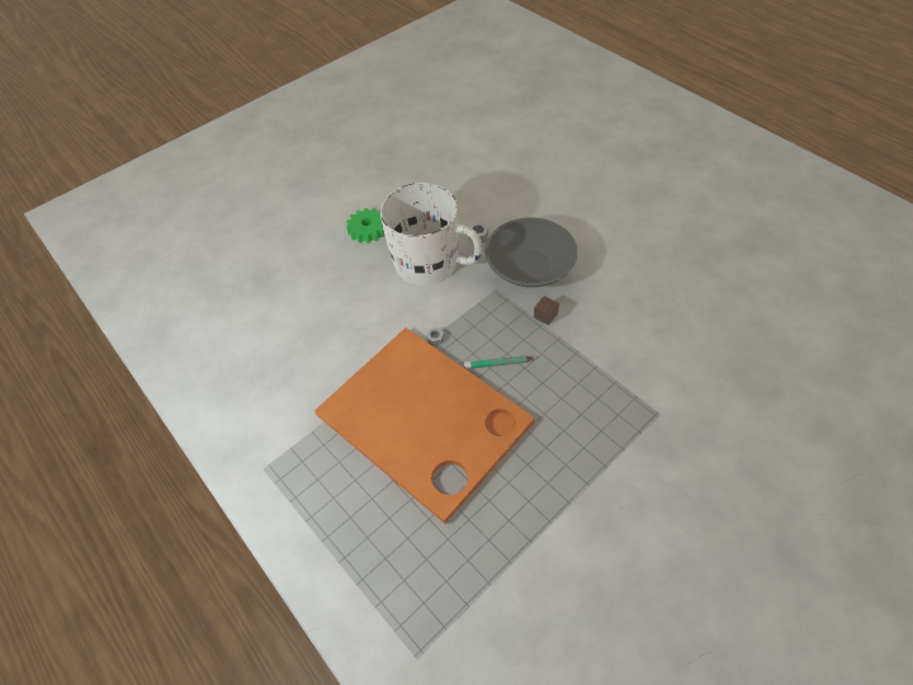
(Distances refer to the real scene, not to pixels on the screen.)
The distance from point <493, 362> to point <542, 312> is 3.5in.
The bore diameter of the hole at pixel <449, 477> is 1.5in.
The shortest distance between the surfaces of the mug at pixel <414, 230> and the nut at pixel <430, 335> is 3.0in.
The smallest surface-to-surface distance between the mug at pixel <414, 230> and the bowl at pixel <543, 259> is 0.3in.
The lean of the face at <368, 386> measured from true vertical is 90 deg.
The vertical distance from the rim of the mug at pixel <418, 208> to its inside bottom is 3.8in.
